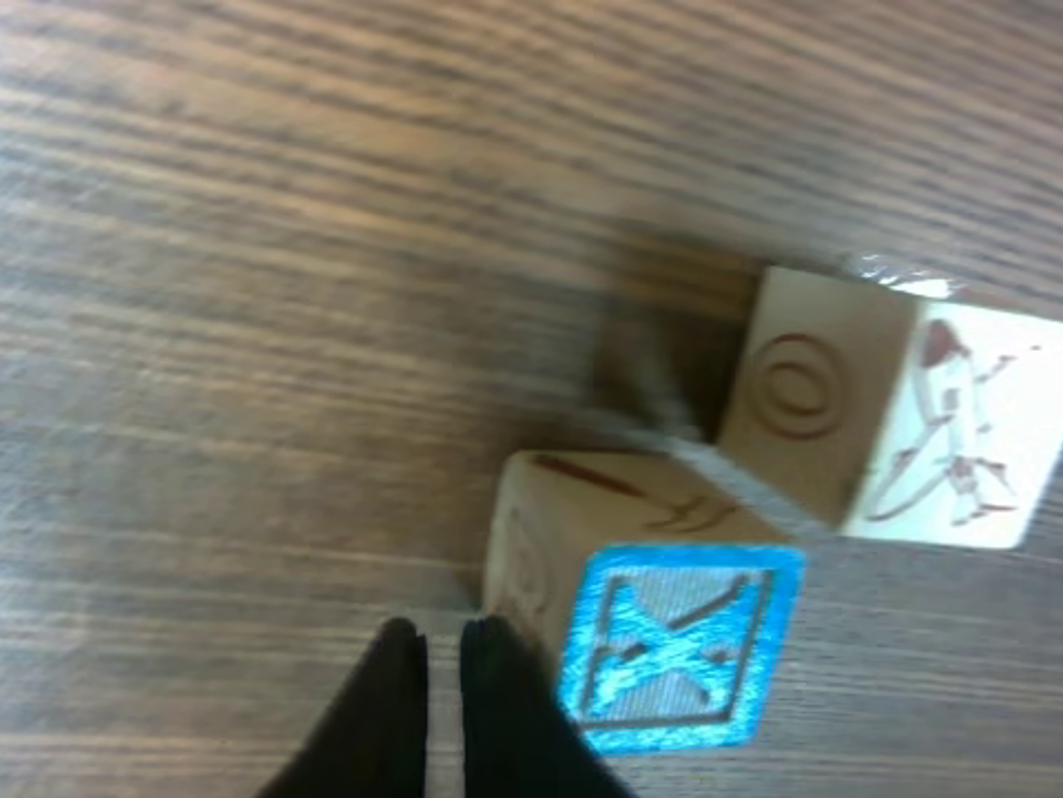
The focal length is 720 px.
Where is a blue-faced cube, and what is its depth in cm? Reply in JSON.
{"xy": [641, 573], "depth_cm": 8.2}
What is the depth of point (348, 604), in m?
0.110
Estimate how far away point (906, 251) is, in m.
0.113
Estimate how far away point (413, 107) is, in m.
0.091
